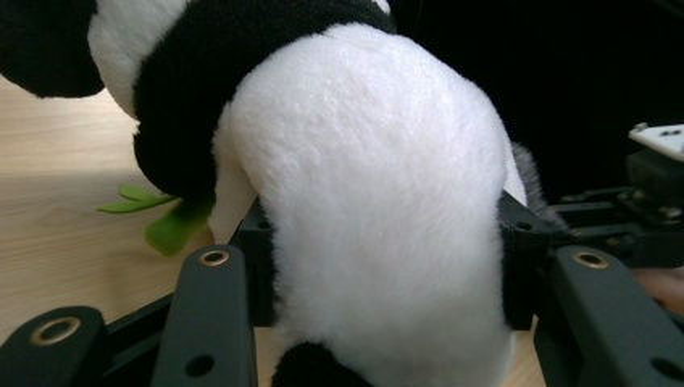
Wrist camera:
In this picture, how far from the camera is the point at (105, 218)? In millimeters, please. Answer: I'd estimate 195 mm.
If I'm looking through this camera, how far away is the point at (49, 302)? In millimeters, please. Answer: Roughly 157 mm from the viewpoint.
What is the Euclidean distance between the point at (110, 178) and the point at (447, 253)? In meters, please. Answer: I get 0.219 m.
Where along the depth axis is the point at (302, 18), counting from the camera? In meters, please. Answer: Somewhere near 0.098 m.
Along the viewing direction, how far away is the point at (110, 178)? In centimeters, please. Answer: The camera is 21.3 cm from the point at (110, 178).
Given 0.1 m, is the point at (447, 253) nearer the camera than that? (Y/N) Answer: Y
